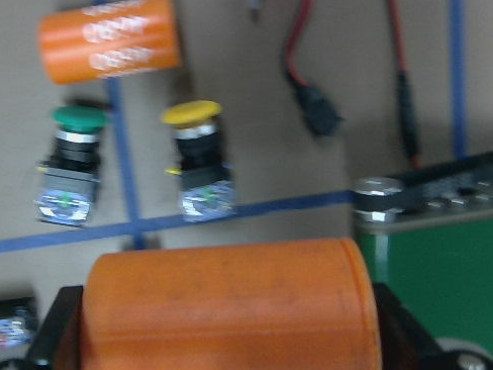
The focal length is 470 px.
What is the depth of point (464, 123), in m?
0.337
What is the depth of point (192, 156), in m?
0.311
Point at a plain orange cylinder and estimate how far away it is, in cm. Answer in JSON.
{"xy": [286, 304], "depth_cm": 12.3}
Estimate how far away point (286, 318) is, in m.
0.122
